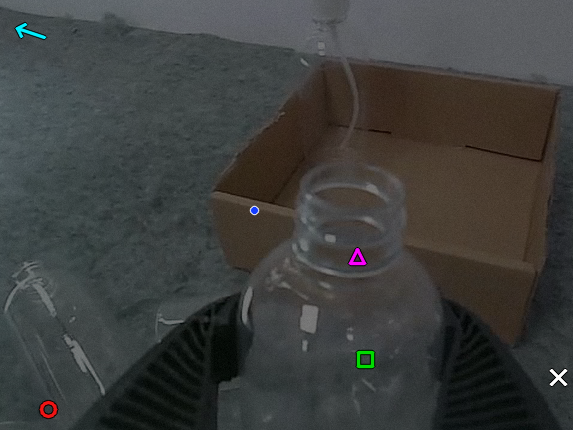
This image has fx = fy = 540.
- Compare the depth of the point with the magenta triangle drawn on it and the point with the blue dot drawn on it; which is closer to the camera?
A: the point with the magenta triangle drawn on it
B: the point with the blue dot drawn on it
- A
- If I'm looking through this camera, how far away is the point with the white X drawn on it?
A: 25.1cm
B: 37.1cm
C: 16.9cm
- A
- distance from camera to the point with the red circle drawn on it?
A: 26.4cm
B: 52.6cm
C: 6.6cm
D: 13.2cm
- A
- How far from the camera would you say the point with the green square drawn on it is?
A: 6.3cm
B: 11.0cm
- B
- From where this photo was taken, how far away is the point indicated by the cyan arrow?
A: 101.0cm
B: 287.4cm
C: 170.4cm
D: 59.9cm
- D
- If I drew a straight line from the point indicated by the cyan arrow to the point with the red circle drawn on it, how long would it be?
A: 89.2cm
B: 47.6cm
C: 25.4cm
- B
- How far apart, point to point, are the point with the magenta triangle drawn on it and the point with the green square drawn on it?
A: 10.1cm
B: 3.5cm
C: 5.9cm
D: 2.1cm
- D
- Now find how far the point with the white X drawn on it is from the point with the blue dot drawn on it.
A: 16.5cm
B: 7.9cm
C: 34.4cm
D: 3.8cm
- A
